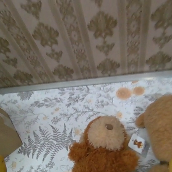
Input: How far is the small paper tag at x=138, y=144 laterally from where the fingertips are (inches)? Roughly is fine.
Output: Roughly 5 inches right for the small paper tag at x=138, y=144.
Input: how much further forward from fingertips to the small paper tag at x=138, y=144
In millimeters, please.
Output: Around 212 millimeters to go.
